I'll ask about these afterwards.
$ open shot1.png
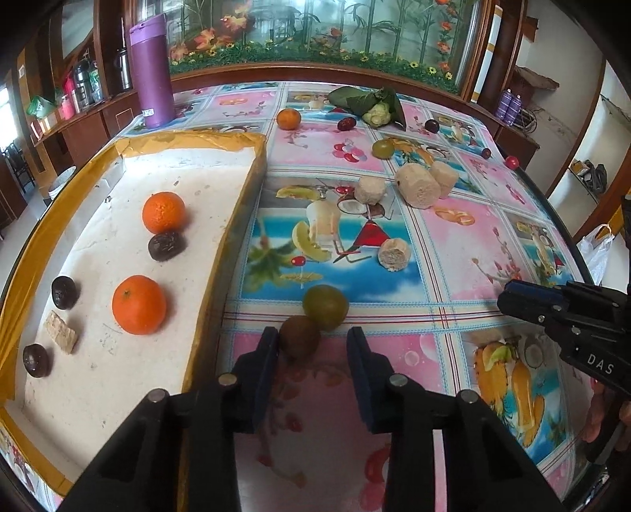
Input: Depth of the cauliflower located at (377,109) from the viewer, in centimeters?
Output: 28.9 centimetres.
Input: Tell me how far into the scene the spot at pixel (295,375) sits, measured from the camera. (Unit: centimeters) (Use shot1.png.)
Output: 11.9 centimetres.
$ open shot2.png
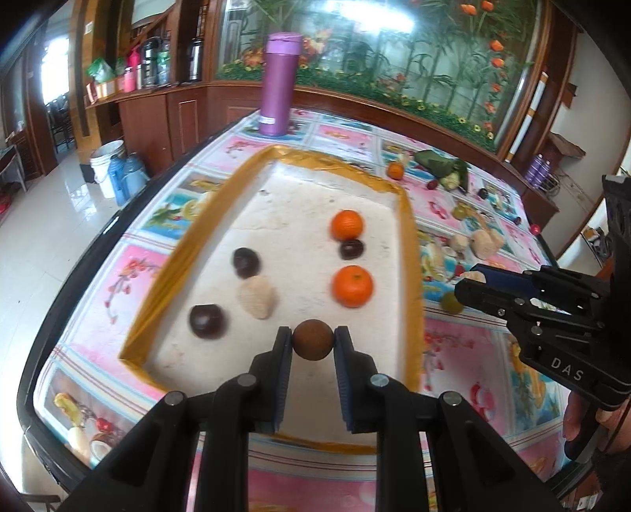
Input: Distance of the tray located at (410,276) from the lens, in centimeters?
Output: 20.9 centimetres.
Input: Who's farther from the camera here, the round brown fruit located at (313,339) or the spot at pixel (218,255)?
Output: The spot at pixel (218,255).
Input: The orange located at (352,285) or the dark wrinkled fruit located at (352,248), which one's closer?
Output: The orange.
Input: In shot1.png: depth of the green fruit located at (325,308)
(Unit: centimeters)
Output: 12.4 centimetres.
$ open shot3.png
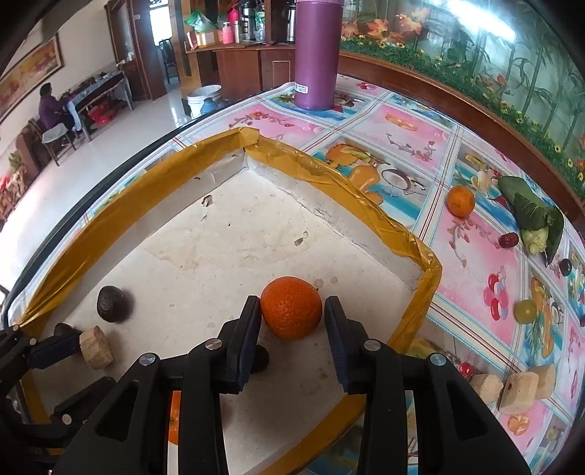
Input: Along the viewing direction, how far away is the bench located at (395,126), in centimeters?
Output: 27.4 centimetres.
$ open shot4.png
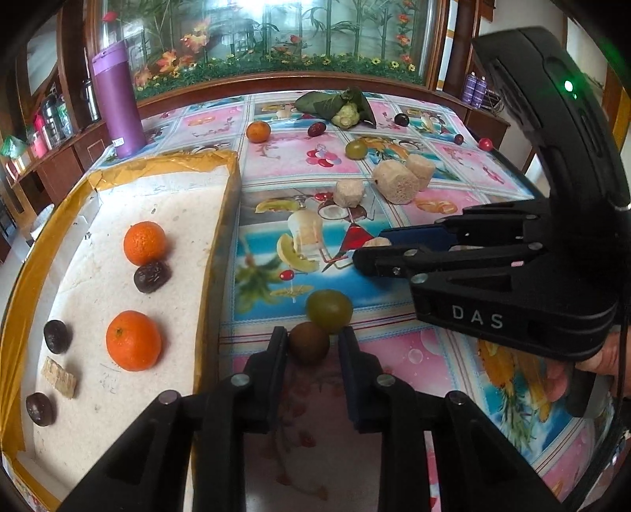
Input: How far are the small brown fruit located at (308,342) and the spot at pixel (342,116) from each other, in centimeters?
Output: 32.2 centimetres.
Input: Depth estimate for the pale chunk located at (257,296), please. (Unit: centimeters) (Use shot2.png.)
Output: 16.8 centimetres.
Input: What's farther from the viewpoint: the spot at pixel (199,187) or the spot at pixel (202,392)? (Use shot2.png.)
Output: The spot at pixel (199,187).
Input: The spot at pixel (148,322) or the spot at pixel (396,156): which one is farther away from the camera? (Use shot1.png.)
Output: The spot at pixel (396,156).
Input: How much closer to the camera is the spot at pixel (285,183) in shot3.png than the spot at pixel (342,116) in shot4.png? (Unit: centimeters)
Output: 12.7 centimetres.
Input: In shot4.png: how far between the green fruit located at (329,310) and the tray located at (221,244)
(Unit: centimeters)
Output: 7.3 centimetres.
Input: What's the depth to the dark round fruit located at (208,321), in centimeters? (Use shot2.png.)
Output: 14.9 centimetres.
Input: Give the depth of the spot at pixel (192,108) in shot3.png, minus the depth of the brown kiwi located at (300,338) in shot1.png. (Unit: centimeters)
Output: 130.5 centimetres.
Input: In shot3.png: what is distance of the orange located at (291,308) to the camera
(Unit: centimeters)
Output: 10.5 centimetres.
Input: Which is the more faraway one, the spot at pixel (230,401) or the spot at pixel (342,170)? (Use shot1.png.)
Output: The spot at pixel (342,170).
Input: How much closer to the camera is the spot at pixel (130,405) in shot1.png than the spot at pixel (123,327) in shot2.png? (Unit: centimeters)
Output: 5.4 centimetres.
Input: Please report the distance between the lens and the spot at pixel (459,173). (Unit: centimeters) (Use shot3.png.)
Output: 22.5 centimetres.
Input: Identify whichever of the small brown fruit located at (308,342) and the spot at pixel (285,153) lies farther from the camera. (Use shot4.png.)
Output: The spot at pixel (285,153).
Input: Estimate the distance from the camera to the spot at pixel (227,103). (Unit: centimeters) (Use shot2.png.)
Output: 109.9 centimetres.
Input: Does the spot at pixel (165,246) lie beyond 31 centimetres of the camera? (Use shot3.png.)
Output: No.
